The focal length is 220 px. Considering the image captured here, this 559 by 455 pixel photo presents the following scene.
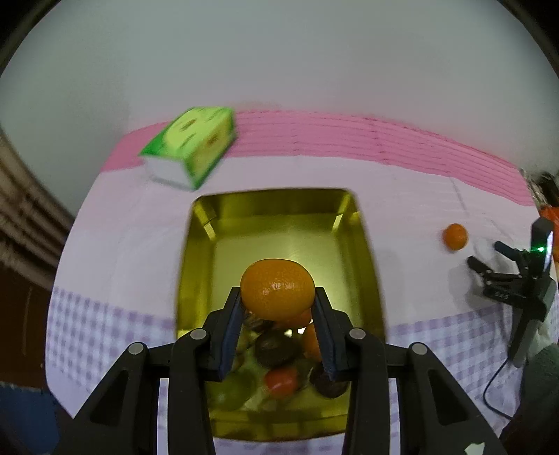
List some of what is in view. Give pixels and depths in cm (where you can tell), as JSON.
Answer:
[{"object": "orange mandarin", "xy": [278, 288], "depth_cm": 10.8}, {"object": "black cable", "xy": [484, 397]}, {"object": "gold tin box", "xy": [363, 245], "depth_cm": 20.2}, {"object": "green tissue pack", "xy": [193, 149], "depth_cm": 24.6}]

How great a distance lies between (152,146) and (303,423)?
1.258 ft

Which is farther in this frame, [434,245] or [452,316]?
[434,245]

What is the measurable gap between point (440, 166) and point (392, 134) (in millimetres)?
116

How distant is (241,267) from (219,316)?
5.51 inches

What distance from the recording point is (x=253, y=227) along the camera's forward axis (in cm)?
25.3

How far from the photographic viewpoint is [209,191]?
28.5cm

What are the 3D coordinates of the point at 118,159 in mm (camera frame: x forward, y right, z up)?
(340, -334, 165)

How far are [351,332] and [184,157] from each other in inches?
10.12

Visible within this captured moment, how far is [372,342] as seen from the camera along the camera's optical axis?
0.071 metres

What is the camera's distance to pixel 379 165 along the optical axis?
0.308 metres

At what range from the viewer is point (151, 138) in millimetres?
361

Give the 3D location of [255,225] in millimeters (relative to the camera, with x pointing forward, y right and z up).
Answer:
(254, -27, 15)

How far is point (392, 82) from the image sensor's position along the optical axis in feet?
0.961

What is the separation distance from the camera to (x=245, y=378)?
176mm

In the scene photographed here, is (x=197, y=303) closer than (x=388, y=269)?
Yes

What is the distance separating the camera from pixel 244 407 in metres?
0.161

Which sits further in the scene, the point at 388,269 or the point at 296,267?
the point at 388,269
